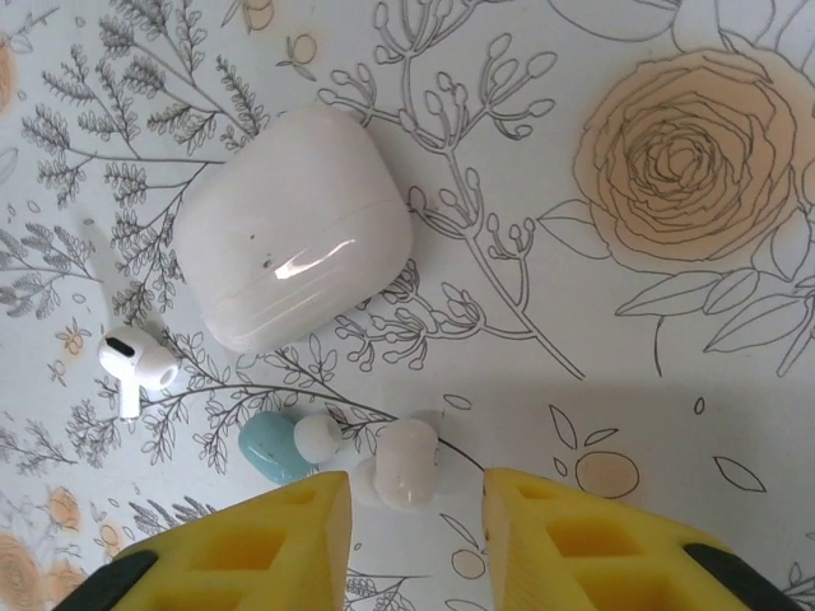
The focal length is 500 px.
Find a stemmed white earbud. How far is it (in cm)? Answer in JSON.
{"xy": [136, 367], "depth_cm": 14.5}
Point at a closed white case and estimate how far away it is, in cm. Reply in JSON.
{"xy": [292, 243], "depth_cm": 10.5}
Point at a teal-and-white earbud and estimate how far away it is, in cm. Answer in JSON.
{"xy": [287, 443], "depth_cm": 12.8}
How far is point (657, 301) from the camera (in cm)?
9.7
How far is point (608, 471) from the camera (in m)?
0.105
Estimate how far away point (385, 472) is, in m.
0.114
